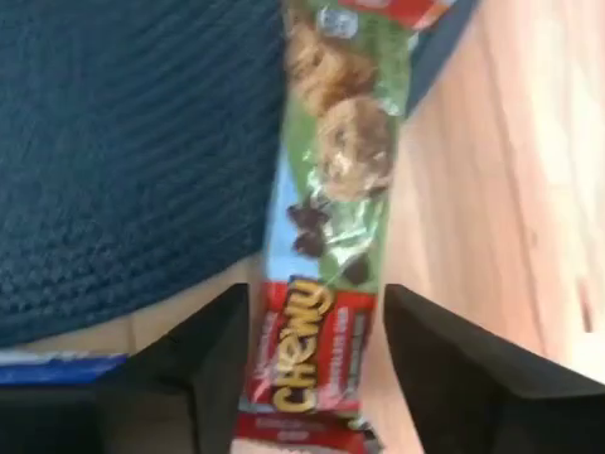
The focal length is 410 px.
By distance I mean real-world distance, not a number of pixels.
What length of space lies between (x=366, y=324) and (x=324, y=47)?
0.071 metres

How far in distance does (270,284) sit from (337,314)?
18 millimetres

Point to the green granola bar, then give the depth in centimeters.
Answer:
[330,189], 10.2 centimeters

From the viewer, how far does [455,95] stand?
131 millimetres

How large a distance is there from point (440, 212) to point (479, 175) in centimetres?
1.8

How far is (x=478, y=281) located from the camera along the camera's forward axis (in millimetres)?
129

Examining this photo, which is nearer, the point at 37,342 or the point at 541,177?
the point at 37,342

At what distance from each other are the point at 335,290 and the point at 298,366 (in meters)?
0.021

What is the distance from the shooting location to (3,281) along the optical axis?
0.102 meters

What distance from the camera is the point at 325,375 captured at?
0.334ft

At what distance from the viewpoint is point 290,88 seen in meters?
0.103

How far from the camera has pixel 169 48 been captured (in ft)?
0.372

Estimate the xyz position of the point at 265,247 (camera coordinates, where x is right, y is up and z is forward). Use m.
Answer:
(-0.010, -0.005, 0.104)

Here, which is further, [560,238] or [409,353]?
[560,238]

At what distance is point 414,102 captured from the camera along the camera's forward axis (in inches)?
4.93

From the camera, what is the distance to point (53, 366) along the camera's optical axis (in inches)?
3.72

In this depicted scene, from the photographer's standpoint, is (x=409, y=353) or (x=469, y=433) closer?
(x=469, y=433)

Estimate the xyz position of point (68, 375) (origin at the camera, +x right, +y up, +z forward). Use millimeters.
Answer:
(-54, -34, 92)
